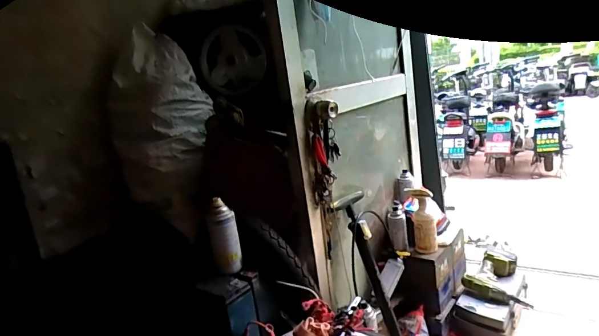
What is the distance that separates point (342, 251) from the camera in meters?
1.162

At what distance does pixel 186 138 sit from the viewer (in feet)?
4.358

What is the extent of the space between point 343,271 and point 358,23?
767mm

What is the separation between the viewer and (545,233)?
7.363 ft

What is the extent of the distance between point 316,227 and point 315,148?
21.7 centimetres

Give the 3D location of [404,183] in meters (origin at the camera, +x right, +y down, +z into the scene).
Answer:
(0.398, 0.060, 1.462)

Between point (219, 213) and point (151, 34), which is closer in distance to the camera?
point (219, 213)

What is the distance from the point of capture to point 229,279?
86.8 cm

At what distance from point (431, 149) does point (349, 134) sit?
2.275ft

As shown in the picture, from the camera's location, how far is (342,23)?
113.6 cm

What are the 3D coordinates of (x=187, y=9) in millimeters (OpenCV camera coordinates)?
(-453, -643, 1561)

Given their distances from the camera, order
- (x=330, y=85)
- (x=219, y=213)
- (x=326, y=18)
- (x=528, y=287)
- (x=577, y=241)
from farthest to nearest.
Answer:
(x=577, y=241), (x=528, y=287), (x=330, y=85), (x=326, y=18), (x=219, y=213)

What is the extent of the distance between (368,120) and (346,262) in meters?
0.471

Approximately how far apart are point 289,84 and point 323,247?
0.456m

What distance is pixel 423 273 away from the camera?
127.5 centimetres

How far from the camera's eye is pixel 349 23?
1.158m

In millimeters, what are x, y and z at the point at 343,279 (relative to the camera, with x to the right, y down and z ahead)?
(133, 336, 1160)

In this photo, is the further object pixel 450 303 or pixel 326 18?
pixel 450 303

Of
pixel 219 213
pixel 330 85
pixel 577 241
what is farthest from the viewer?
pixel 577 241

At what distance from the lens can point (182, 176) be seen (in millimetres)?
1299

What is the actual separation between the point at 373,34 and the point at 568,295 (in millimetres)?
1189

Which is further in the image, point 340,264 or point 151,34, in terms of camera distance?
point 151,34

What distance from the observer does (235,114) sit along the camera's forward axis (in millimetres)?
1152
